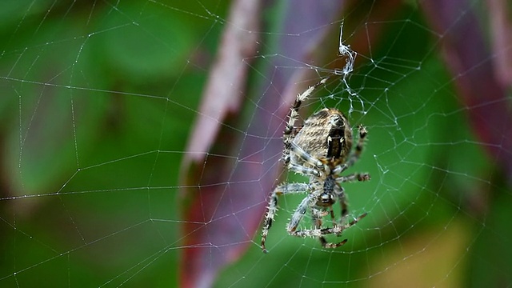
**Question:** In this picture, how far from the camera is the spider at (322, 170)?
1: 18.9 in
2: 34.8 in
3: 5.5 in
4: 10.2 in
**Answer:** 3

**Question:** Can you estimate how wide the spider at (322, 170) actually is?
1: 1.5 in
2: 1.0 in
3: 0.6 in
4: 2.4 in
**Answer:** 3

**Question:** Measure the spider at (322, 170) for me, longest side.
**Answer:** 1.1 in

